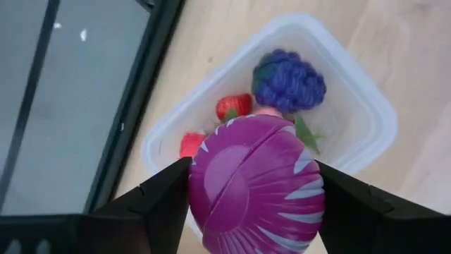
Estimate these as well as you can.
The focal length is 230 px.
(1) Before I do anything, I need to know how wide the blue-purple berry is. Say it as you would aloud.
Solution: six centimetres
(2) Can you tell me whether the magenta-striped toy vegetable or the blue-purple berry is closer to the camera?
Solution: the magenta-striped toy vegetable
